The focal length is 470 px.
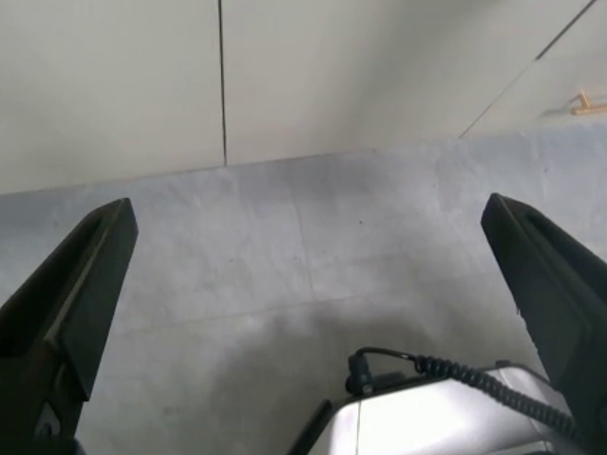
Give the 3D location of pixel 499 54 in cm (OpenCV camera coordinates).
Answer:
(25.7, -22.8, 62.6)

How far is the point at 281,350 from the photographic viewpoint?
775 millimetres

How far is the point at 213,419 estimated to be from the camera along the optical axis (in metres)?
0.729

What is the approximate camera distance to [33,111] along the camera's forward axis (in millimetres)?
504

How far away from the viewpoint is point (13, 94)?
0.469 m

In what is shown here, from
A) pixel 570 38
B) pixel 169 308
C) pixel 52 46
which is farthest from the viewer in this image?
pixel 169 308

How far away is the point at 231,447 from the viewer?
721 mm

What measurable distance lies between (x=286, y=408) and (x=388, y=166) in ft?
1.564

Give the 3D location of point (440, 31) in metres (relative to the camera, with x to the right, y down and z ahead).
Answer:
(0.157, -0.227, 0.547)

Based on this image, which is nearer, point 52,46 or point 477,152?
point 52,46

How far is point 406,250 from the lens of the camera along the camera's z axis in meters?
0.867

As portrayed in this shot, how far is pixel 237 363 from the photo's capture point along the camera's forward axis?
0.759 meters

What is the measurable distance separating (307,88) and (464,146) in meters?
0.482

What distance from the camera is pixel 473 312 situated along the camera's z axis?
847mm

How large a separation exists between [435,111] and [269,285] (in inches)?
15.45

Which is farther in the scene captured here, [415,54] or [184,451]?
[184,451]

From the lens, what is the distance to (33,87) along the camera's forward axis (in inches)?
18.44

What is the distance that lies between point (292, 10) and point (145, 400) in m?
0.606

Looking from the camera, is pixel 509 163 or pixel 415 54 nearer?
pixel 415 54

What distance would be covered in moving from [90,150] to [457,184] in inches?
26.25

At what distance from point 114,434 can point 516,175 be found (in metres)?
0.878

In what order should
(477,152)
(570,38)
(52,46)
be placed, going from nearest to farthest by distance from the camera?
(52,46) → (570,38) → (477,152)

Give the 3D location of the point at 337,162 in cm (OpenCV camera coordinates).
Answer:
(6.3, -12.2, 89.3)
